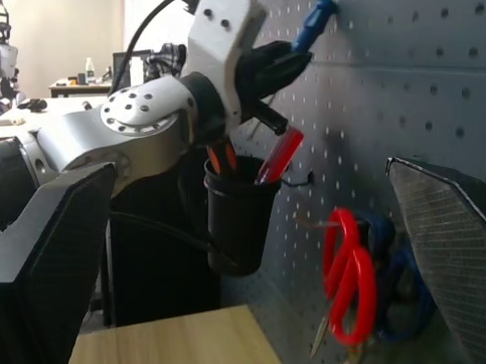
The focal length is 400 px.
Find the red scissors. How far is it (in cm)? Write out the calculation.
Pixel: (348, 270)
Opposite edges: (349, 211), (349, 345)
Apparent span = 345 - 211 = 134 px
True span: about 9.5 cm
Distance = focal length * true span / apparent span = 400 * 9.5 / 134 = 28.4 cm
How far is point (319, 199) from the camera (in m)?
0.389
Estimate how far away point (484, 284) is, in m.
0.069
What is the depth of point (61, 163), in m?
0.237
